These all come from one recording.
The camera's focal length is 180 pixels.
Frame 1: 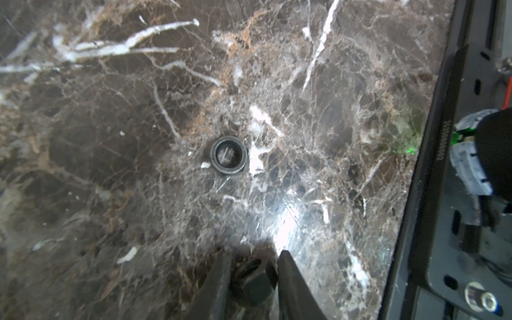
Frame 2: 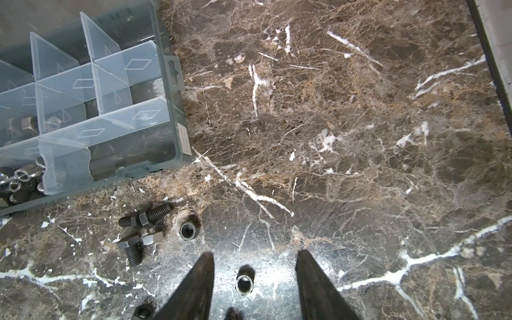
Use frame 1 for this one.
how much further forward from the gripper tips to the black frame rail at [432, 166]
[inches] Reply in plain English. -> 2.2 inches in the pointing direction.
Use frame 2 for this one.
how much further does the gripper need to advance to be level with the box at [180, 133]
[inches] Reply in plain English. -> Around 5.2 inches to go.
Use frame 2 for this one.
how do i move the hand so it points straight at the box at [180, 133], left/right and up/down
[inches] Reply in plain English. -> Go 3.4 inches to the left and 0.8 inches up.
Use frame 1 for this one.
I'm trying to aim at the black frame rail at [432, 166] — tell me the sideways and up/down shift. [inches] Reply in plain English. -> 5.3 inches to the right and 0.9 inches up.
